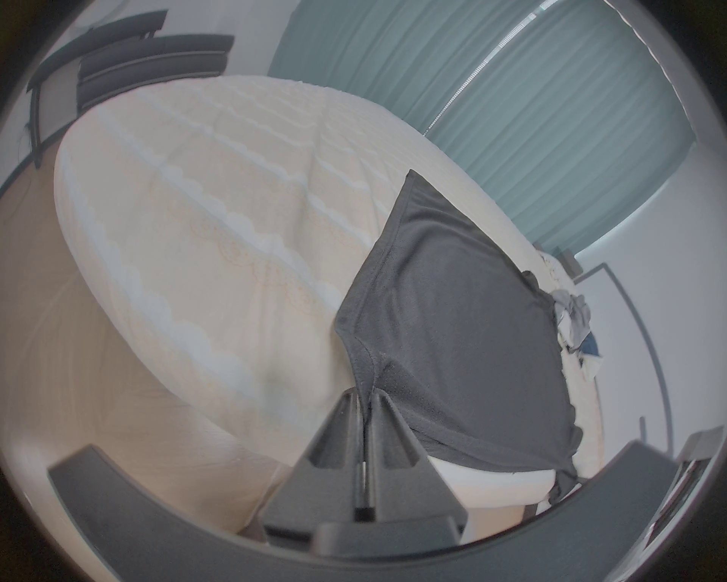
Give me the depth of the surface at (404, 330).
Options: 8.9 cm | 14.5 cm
14.5 cm
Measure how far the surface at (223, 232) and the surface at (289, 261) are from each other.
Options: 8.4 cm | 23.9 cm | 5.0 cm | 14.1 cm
5.0 cm
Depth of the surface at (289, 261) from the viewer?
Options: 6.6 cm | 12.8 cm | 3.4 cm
12.8 cm
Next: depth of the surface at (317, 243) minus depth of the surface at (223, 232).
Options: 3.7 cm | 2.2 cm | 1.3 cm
3.7 cm
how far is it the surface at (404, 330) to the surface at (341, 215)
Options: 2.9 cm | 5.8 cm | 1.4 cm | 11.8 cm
11.8 cm
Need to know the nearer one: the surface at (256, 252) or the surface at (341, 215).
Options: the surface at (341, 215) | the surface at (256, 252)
the surface at (256, 252)
